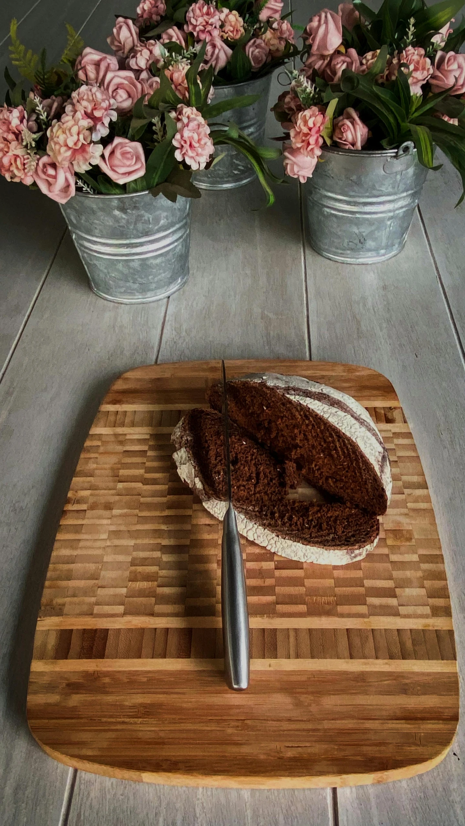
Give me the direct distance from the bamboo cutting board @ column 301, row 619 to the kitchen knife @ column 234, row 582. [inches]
It comes to 2.7 inches.
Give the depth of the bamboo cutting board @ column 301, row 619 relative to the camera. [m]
The depth is 0.643 meters.
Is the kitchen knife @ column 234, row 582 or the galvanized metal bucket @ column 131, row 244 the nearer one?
The kitchen knife is the nearer one.
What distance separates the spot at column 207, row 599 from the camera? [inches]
About 25.9 inches.
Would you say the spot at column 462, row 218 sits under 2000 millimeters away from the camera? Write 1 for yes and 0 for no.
1
